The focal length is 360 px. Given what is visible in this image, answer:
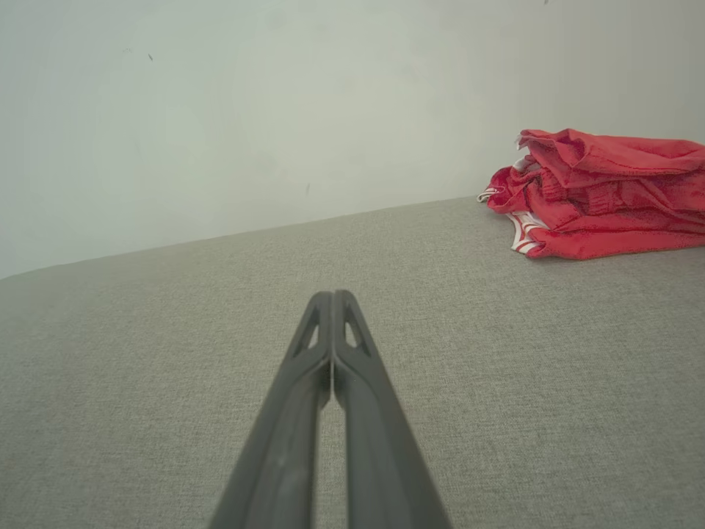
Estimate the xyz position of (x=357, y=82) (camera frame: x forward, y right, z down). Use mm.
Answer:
(574, 7, -277)

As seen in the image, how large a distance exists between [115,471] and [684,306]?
1.185 feet

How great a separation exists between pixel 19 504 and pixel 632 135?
825mm

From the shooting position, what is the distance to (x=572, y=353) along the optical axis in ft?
0.700

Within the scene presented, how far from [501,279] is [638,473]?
156 millimetres

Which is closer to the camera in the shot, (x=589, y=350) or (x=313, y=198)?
(x=589, y=350)

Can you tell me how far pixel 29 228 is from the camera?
0.688 metres

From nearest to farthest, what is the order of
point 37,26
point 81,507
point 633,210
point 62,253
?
point 81,507, point 633,210, point 37,26, point 62,253

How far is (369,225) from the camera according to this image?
429 millimetres

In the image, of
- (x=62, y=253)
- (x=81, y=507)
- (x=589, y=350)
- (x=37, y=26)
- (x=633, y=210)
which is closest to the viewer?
(x=81, y=507)

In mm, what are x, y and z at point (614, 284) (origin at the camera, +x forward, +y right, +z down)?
(260, 188, 15)

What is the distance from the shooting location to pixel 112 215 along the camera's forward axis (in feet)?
2.222

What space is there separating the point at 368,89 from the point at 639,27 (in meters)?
0.392

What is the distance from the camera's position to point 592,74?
1.828ft

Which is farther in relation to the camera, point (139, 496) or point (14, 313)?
point (14, 313)

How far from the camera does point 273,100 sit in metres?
0.588

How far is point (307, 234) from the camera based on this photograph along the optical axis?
43.3 cm

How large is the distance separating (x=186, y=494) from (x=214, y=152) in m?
0.569

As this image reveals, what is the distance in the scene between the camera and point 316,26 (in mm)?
542

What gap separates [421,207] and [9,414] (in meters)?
0.434

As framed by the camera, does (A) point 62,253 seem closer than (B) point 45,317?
No

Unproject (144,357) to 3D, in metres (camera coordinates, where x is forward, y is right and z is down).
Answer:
(0.256, -0.153, 0.068)

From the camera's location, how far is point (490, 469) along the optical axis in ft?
0.536
